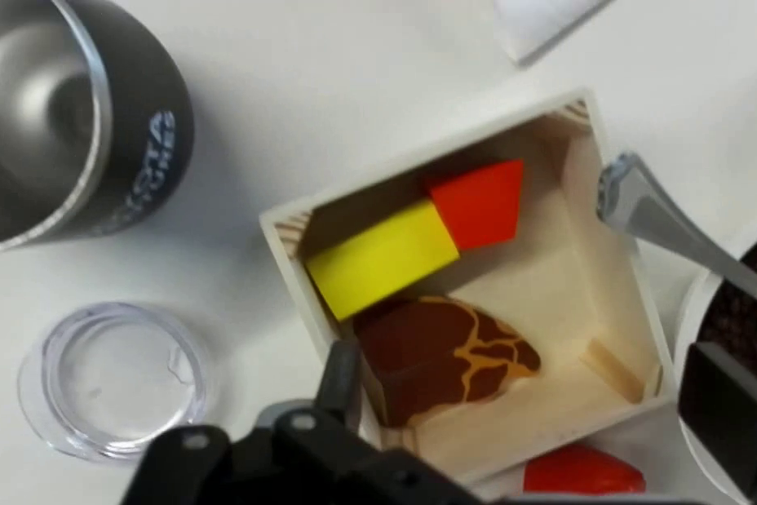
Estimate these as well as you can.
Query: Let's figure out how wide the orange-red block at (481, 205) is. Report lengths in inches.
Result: 1.3 in.
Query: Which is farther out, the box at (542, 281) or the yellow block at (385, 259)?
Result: The box.
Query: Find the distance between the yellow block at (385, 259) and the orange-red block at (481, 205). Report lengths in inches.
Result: 1.8 in.
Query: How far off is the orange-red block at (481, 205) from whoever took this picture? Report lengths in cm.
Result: 24.3 cm.
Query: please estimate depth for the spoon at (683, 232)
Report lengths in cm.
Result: 22.3 cm.
